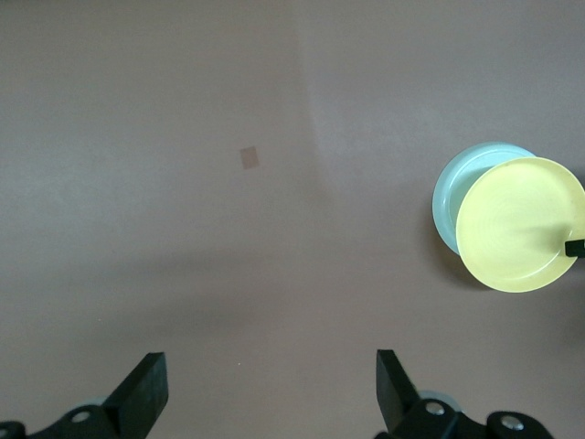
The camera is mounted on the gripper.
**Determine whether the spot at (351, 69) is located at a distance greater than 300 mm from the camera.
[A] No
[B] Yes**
[B]

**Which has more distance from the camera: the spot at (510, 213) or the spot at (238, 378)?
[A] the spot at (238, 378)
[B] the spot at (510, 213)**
[A]

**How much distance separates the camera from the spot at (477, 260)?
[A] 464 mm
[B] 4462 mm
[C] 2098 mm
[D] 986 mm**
[A]

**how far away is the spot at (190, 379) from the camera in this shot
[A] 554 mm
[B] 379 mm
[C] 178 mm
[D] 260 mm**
[A]

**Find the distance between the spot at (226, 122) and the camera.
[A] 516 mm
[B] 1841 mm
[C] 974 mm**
[A]

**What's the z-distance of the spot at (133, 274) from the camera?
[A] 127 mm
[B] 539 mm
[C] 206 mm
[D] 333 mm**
[B]

